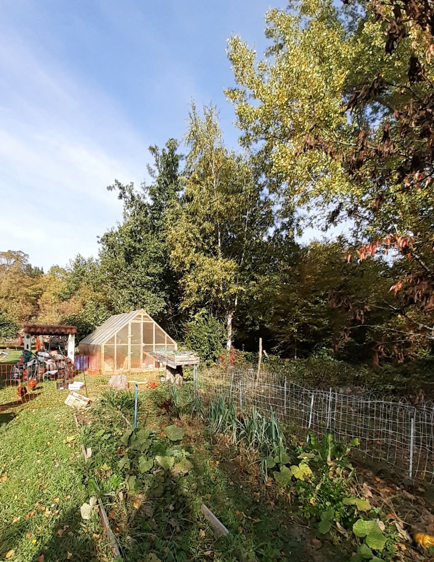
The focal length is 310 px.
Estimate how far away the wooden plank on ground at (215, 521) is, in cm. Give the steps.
Edges: (201, 505), (226, 536)
True span ≈ 37.0 cm
Apparent span = sqrt((226 - 201)^2 + (536 - 505)^2) = 40 px
Depth = focal length * true span / apparent span = 310 * 37.0 / 40 = 286.8 cm
